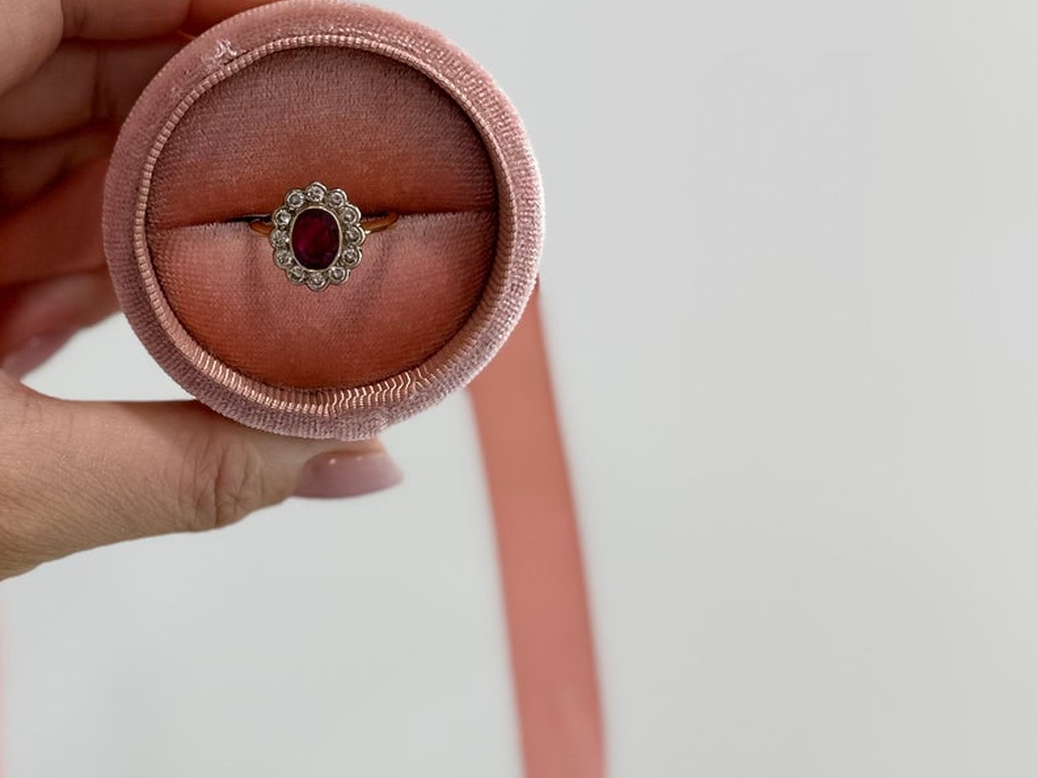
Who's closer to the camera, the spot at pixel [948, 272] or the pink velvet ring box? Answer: Looks like the pink velvet ring box.
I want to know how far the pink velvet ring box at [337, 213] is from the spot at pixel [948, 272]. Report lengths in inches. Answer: 7.9 inches
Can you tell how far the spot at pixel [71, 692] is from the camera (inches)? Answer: About 18.1 inches from the camera.
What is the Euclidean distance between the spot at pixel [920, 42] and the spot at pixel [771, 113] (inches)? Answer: About 1.2 inches, straight-line.
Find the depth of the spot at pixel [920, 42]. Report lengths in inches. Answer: The camera is 16.7 inches from the spot at pixel [920, 42].
